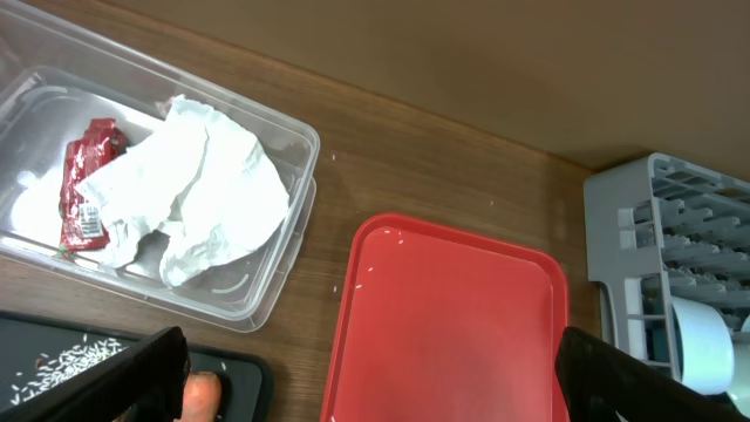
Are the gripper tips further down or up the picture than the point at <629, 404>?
up
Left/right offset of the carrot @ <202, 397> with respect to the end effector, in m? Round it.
left: 0.15
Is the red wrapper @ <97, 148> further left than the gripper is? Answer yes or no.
yes
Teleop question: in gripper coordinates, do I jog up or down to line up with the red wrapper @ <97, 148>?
down
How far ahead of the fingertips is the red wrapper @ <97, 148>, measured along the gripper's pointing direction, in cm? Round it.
28
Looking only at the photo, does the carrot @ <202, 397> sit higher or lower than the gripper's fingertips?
lower
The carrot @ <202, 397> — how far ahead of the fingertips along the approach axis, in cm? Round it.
15
